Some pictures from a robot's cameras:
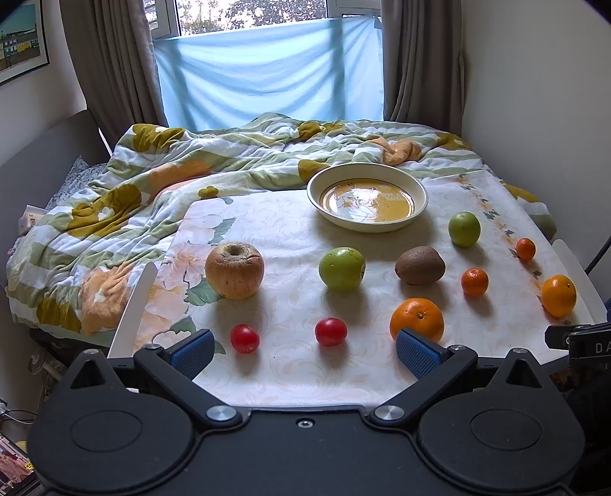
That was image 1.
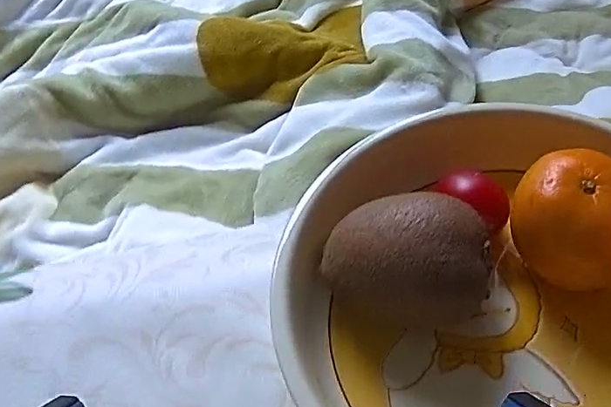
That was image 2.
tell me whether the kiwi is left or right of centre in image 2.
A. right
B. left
A
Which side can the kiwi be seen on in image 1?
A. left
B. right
B
